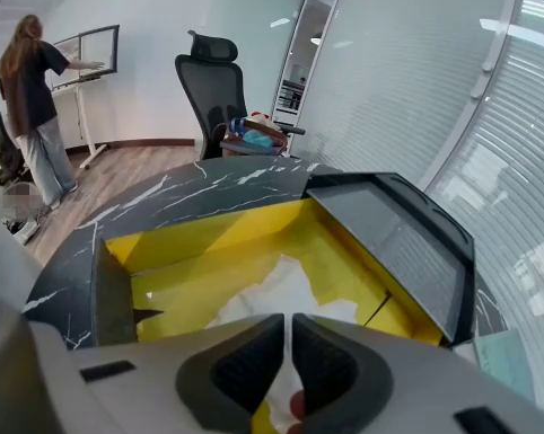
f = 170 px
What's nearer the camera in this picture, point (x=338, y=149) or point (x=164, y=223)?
Point (x=164, y=223)
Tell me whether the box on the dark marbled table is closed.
No, it is open.
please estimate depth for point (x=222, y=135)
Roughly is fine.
79 centimetres
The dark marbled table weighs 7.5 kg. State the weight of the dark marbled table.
7.5 kg
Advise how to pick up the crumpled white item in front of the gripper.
Pinch a raised fold gently between the jaws and lift it slowly so it doesn't tear or slip.
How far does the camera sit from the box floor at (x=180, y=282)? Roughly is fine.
14 centimetres
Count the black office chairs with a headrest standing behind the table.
There is one black office chair with a headrest.
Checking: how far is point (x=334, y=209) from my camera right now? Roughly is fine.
17 centimetres
